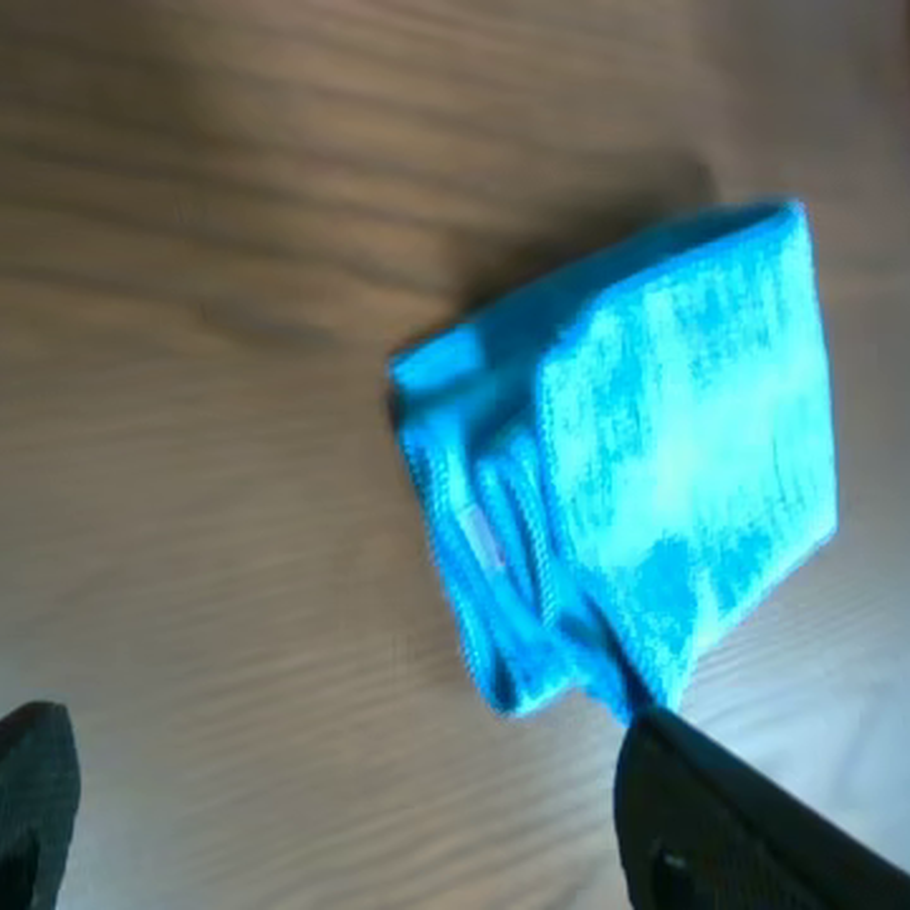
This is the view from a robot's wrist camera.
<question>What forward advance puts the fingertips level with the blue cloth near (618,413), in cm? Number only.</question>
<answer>13.4</answer>
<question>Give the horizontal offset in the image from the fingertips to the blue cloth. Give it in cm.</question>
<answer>right: 7.6</answer>
